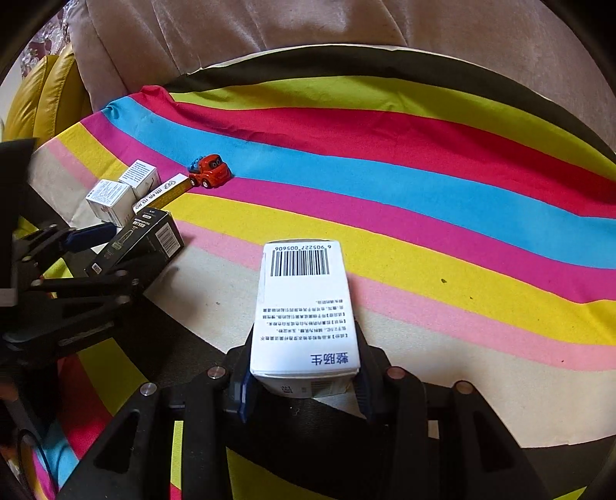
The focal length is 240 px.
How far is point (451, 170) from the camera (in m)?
0.189
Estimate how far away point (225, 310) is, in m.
0.135
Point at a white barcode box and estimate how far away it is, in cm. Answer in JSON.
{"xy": [304, 307], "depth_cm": 9.0}
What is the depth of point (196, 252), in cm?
17.0
